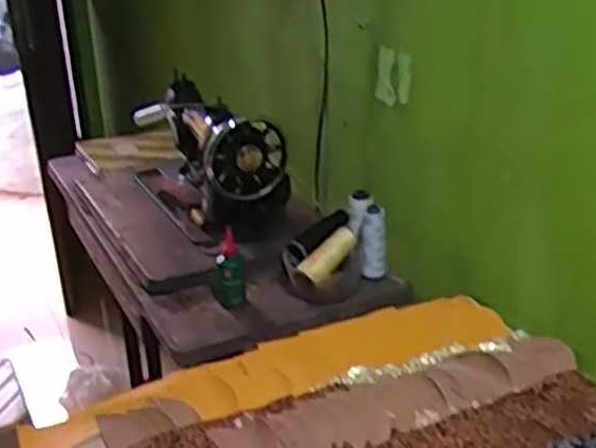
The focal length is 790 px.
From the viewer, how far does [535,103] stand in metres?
1.009

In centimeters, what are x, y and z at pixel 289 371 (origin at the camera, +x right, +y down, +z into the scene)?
(-1.1, 19.1, 101.7)

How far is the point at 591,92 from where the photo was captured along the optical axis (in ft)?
3.029

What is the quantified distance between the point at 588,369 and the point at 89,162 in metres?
1.184

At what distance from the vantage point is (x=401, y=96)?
1274 mm

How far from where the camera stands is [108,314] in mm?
2862

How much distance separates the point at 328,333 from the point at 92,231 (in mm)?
620

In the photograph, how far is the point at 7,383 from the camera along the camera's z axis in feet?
5.302

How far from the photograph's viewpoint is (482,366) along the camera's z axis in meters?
0.997

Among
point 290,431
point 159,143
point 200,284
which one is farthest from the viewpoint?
point 159,143

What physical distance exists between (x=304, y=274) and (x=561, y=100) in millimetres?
452

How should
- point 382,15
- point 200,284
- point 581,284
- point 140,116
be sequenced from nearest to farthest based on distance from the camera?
point 581,284, point 200,284, point 382,15, point 140,116

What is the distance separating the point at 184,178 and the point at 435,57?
0.622m

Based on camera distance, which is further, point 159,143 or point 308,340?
point 159,143

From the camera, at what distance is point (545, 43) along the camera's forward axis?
3.153 feet

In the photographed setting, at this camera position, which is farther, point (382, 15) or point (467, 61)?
point (382, 15)

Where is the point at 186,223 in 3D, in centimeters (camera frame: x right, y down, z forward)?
(-20.0, -0.1, 140.7)

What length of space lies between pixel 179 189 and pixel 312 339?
0.622m

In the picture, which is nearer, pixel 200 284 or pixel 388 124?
pixel 200 284

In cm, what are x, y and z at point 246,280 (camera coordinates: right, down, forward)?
(-7.9, 8.6, 120.4)

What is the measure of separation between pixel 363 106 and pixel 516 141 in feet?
1.329

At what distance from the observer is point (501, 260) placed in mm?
1126

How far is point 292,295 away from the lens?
48.01 inches
